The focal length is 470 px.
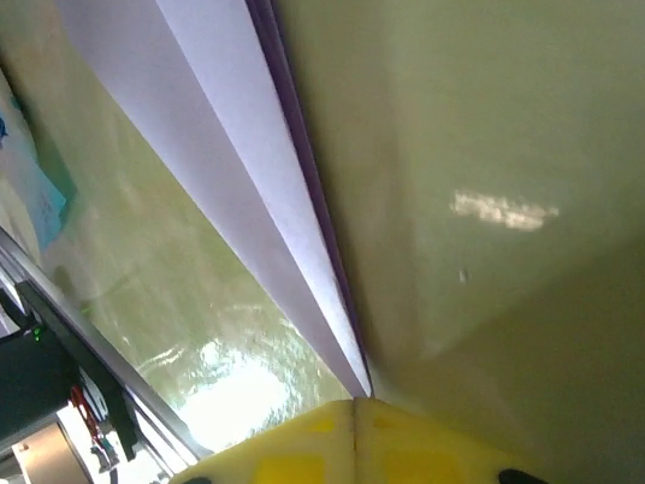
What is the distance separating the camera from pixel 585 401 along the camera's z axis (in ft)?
0.197

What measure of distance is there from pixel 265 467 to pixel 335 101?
57 mm

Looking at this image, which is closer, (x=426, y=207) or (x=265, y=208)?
(x=426, y=207)

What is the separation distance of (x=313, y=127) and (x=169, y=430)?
204mm

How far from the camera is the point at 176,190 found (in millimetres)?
128

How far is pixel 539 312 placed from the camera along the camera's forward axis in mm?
60

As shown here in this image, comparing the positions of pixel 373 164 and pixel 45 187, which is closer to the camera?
pixel 373 164

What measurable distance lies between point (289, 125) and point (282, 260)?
0.099 feet

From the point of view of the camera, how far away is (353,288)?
0.088 meters

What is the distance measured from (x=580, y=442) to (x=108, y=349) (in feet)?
0.922

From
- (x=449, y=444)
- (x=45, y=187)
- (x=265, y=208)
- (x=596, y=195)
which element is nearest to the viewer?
(x=596, y=195)

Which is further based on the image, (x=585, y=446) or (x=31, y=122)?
(x=31, y=122)

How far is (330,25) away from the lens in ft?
0.225

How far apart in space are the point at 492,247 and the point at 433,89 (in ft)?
0.073

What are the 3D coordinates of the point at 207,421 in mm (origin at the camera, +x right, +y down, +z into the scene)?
(-45, 70, 185)

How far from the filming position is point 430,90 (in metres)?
0.060

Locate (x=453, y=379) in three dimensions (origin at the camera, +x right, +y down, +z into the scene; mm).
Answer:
(22, 23, 77)

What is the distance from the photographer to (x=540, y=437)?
0.222ft

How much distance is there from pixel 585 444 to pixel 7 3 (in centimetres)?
22.2

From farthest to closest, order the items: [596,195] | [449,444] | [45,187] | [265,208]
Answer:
1. [45,187]
2. [265,208]
3. [449,444]
4. [596,195]

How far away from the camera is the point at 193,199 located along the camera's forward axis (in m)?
0.122

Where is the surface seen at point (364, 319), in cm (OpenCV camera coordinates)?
(0.8, 1.5, 8.9)

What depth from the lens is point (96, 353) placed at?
30.5 cm
